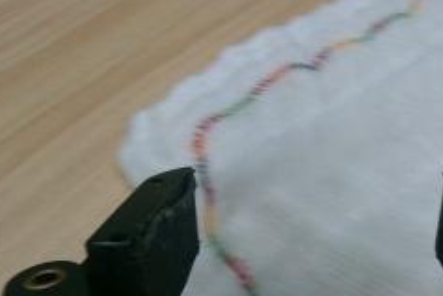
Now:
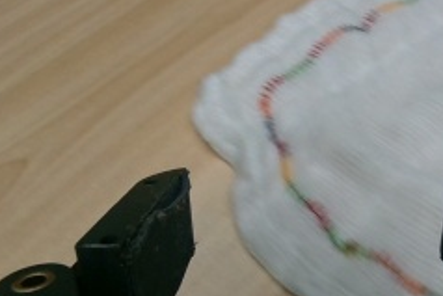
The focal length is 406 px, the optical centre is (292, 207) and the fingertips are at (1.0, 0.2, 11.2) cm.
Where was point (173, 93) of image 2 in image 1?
[101, 139]
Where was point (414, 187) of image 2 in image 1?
[349, 242]
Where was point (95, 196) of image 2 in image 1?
[1, 261]
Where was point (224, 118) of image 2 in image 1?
[151, 160]
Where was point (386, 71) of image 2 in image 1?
[334, 116]
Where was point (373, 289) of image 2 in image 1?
out of view
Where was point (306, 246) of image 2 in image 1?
out of view
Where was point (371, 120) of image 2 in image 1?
[311, 169]
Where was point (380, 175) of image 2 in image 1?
[313, 230]
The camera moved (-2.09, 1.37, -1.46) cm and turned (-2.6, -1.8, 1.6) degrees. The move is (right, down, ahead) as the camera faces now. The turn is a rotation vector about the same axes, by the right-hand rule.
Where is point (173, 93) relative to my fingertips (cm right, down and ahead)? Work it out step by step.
In image 1: (101, 139)
Lens distortion: small
Corrected for the turn = (101, 139) rotated by (2.6, 1.8, -1.6) degrees = (113, 126)
Parallax in x = 113 − 173 = -60 px
Pixels from centre = 113 − 292 = -179 px
Depth = (focal length × move right − pixels from centre × move ahead) ÷ parallax = (406 × (-2.09) − (-179) × (-1.46)) ÷ (-60) = (-848.54 − 261.34) ÷ (-60) = -1109.88 ÷ (-60) = 18.5 cm
Right of the camera = (x − centre x) × depth ÷ focal length = (173 − 292) × 18.5 ÷ 406 = -5.4 cm
Down from the camera = (y − centre y) × depth ÷ focal length = (93 − 207) × 18.5 ÷ 406 = -5.2 cm
Offset = (right, down, depth) − fingertips = (-5.4, -5.2, 18.5) − (1.0, 0.2, 11.2) = (-6.4, -5.4, 7.3) cm
Would closing now pinch that exact spot? no
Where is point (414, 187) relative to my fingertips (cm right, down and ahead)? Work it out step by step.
In image 1: (349, 242)
Lens distortion: small
Corrected for the turn = (349, 242) rotated by (2.6, 1.8, -1.6) degrees = (363, 222)
Parallax in x = 363 − 414 = -51 px
Pixels from centre = 363 − 292 = 71 px
Depth = (focal length × move right − pixels from centre × move ahead) ÷ parallax = (406 × (-2.09) − 71 × (-1.46)) ÷ (-51) = (-848.54 − (-103.66)) ÷ (-51) = -744.88 ÷ (-51) = 14.6 cm
Right of the camera = (x − centre x) × depth ÷ focal length = (414 − 292) × 14.6 ÷ 406 = 4.4 cm
Down from the camera = (y − centre y) × depth ÷ focal length = (187 − 207) × 14.6 ÷ 406 = -0.7 cm
Offset = (right, down, depth) − fingertips = (4.4, -0.7, 14.6) − (1.0, 0.2, 11.2) = (3.4, -0.9, 3.4) cm
Would closing now pinch that exact spot? no
